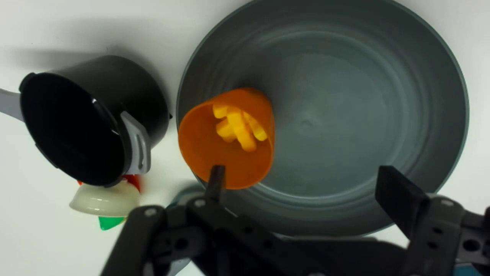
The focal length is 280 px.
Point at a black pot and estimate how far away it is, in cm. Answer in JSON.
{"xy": [97, 101], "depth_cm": 21.9}
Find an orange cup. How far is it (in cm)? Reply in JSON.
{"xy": [206, 151], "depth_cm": 24.8}
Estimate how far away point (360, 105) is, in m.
0.26
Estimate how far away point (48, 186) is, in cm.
43.4
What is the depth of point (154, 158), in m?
0.35
